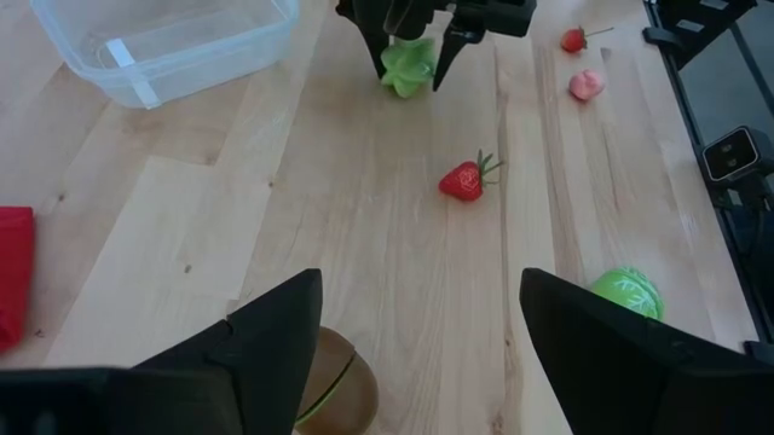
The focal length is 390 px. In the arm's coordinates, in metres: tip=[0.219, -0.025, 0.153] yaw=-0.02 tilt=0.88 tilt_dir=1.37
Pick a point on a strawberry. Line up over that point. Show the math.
Strawberry: at (463, 183)
Where the gripper would land: (360, 364)
Offset right in the picture ~ 0.079 m
Offset up in the picture ~ 0.142 m
Picture right, in the arm's axes = (cos(yaw), sin(yaw)) = (cos(-0.02), sin(-0.02)) = (1.000, -0.020)
Picture up, in the arm's axes = (-sin(yaw), cos(yaw)) = (0.020, 1.000)
Move = offset right * picture right + offset up * picture up = 0.079 * (1.000, -0.020) + 0.142 * (0.020, 1.000) = (0.082, 0.140) m
Goal = tip + move = (0.219, -0.025) + (0.082, 0.140) = (0.301, 0.115) m
Length of the move = sqrt(0.082**2 + 0.140**2) = 0.162 m
Lined up before the move (within 0.02 m)? 0.162 >= 0.02, so no
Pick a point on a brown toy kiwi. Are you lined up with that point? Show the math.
Brown toy kiwi: at (340, 399)
Where the gripper would land: (360, 364)
Offset right in the picture ~ -0.010 m
Offset up in the picture ~ -0.018 m
Picture right, in the arm's axes = (cos(yaw), sin(yaw)) = (cos(-0.02), sin(-0.02)) = (1.000, -0.020)
Picture up, in the arm's axes = (-sin(yaw), cos(yaw)) = (0.020, 1.000)
Move = offset right * picture right + offset up * picture up = -0.010 * (1.000, -0.020) + (-0.018) * (0.020, 1.000) = (-0.010, -0.018) m
Goal = tip + move = (0.219, -0.025) + (-0.010, -0.018) = (0.209, -0.043) m
Length of the move = sqrt((-0.010)**2 + (-0.018)**2) = 0.021 m
Lined up (within 0.02 m)? 0.021 >= 0.02, so no
